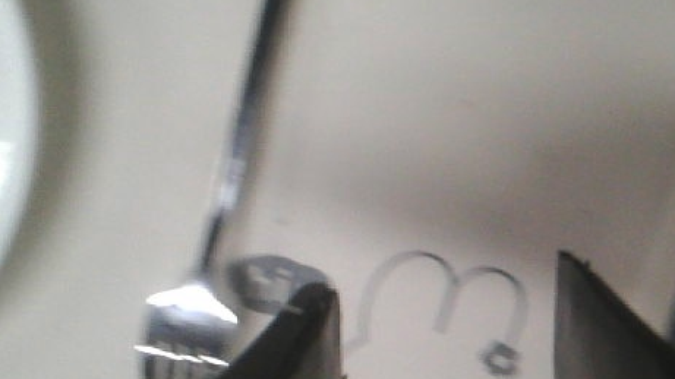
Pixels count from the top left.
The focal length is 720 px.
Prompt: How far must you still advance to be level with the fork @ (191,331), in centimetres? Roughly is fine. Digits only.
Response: 8

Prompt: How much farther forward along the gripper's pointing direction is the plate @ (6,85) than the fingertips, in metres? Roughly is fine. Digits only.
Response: 0.09

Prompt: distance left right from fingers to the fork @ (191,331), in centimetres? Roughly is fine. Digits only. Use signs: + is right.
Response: -8

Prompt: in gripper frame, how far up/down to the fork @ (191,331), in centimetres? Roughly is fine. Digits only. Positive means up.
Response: -6

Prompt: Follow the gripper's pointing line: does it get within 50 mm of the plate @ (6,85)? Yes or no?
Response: No.

